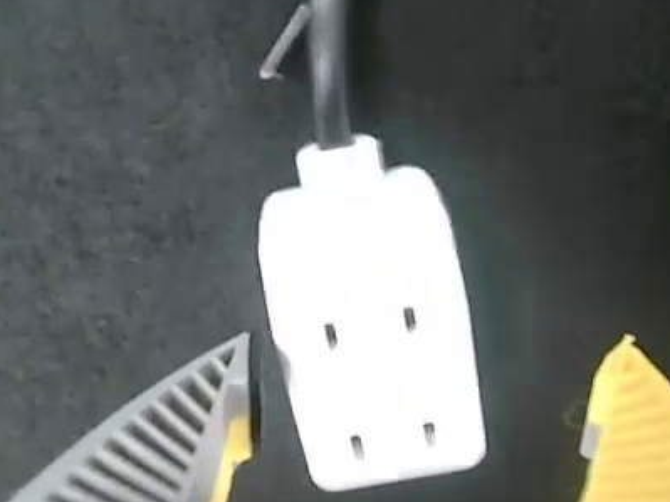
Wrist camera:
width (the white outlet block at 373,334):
2.8 centimetres
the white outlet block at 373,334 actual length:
5.0 centimetres
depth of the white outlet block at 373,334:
10.8 centimetres
